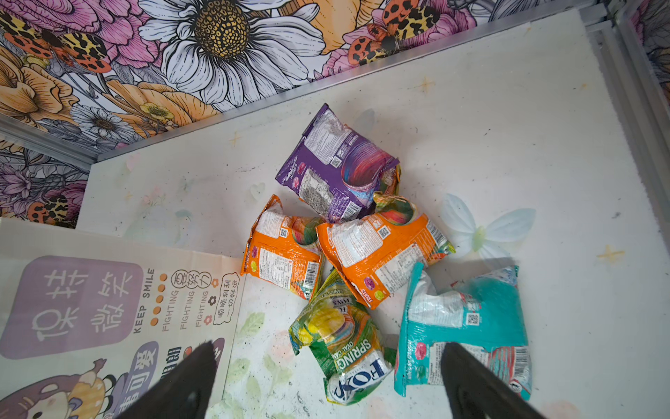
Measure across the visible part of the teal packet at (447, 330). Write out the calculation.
Actual span ~ 12.6 cm
Edge pixels: (401, 329), (525, 332)
Apparent span = sqrt((525 - 401)**2 + (332 - 329)**2) = 124 px
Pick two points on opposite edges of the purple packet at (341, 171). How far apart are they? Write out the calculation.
Actual span ~ 11.7 cm
Edge pixels: (313, 208), (367, 139)
Apparent span = sqrt((367 - 313)**2 + (208 - 139)**2) = 88 px
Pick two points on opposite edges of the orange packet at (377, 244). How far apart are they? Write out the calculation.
Actual span ~ 12.4 cm
Edge pixels: (339, 272), (422, 213)
Apparent span = sqrt((422 - 339)**2 + (272 - 213)**2) = 102 px
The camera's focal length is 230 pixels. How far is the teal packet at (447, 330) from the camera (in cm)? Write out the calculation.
Distance = focal length * actual span / apparent span = 230 * 12.6 / 124 = 23.4 cm
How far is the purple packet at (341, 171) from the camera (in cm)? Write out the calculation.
Distance = focal length * actual span / apparent span = 230 * 11.7 / 88 = 30.6 cm
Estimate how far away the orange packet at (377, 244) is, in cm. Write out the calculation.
Distance = focal length * actual span / apparent span = 230 * 12.4 / 102 = 28.0 cm
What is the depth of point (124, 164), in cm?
62.3
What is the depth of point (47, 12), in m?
0.36
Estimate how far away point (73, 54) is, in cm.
41.8
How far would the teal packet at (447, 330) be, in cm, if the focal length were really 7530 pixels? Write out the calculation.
Distance = focal length * actual span / apparent span = 7530 * 12.6 / 124 = 765.1 cm
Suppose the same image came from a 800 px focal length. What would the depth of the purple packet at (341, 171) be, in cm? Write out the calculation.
Distance = focal length * actual span / apparent span = 800 * 11.7 / 88 = 106.4 cm
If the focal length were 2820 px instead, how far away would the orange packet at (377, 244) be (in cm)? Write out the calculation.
Distance = focal length * actual span / apparent span = 2820 * 12.4 / 102 = 342.8 cm
